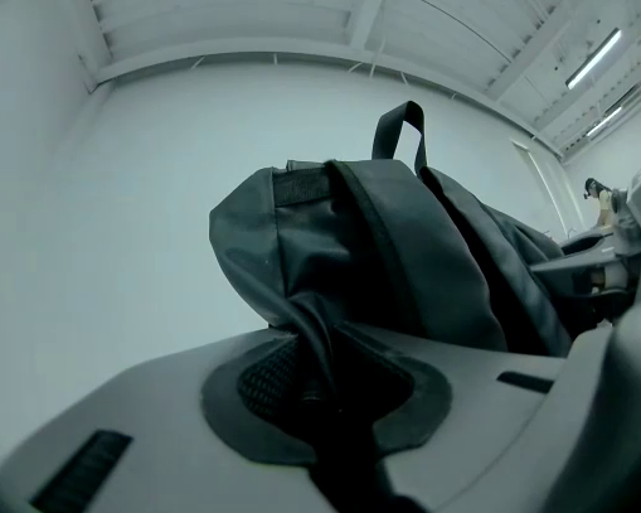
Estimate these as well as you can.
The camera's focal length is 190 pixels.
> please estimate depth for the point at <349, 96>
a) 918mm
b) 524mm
a) 918mm
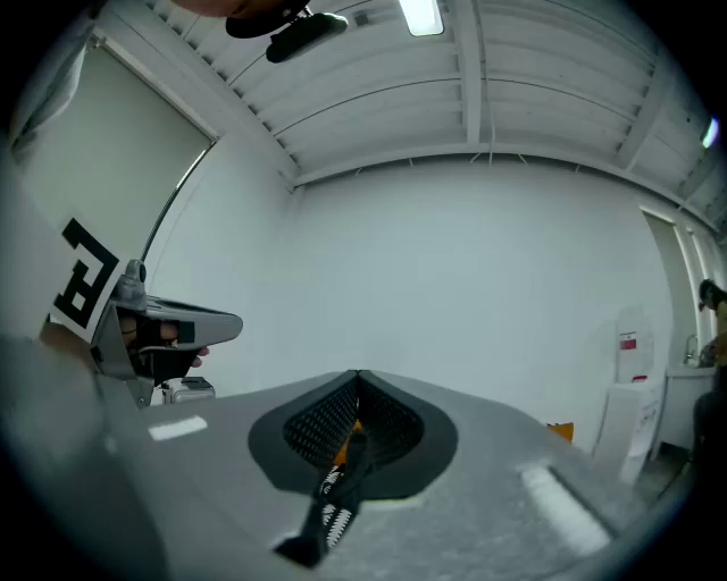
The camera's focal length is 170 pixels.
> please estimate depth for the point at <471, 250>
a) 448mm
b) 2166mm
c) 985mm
c) 985mm
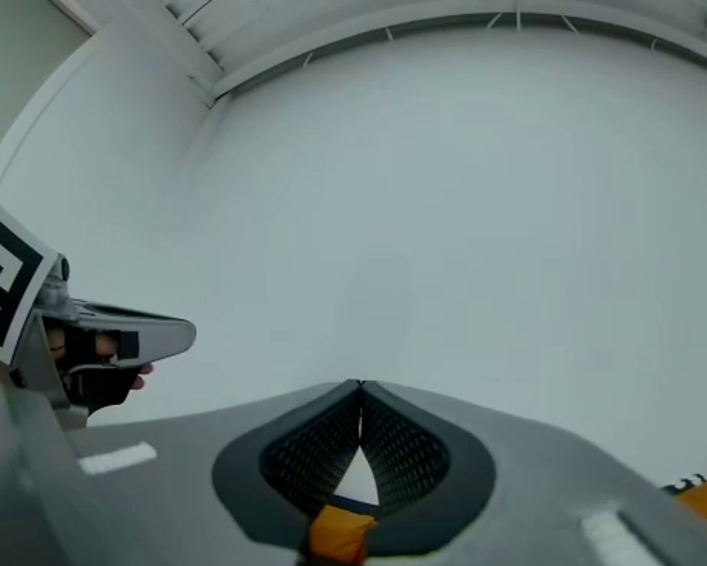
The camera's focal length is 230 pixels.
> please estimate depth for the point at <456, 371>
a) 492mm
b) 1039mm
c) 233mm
a) 492mm
